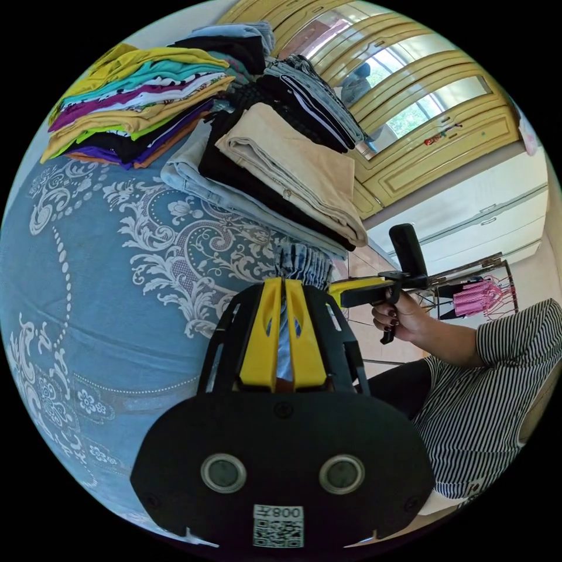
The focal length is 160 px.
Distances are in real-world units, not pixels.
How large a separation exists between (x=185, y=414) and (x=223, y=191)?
342mm

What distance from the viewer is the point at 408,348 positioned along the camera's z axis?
2.179 meters

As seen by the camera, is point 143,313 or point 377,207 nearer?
point 143,313

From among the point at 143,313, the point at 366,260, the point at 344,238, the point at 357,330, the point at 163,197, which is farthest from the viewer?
the point at 366,260

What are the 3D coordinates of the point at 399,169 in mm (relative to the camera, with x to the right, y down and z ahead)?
(1106, -1113, 1088)

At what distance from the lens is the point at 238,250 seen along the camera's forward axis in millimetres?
328

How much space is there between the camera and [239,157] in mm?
223

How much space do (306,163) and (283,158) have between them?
0.098 m

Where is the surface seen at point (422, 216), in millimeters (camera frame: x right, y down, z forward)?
(1604, -802, 1388)

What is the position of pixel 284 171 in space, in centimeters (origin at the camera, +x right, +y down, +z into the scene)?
(0.1, -21.3, 26.1)

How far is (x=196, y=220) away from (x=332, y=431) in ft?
1.200

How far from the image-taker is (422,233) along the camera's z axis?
5.313 ft

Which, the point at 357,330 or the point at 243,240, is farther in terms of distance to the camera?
the point at 357,330

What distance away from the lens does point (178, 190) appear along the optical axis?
0.280 m

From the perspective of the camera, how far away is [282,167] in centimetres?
24.8

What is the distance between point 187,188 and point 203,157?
0.068 m

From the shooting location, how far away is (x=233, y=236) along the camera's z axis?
329 mm

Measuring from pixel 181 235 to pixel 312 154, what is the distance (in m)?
0.423

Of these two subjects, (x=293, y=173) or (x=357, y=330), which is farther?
(x=357, y=330)

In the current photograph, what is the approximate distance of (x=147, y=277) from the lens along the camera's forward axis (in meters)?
0.227

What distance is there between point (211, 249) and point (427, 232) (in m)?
2.457

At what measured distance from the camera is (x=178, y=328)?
240 mm

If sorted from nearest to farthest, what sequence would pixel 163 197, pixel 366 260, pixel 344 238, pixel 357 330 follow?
1. pixel 163 197
2. pixel 344 238
3. pixel 357 330
4. pixel 366 260
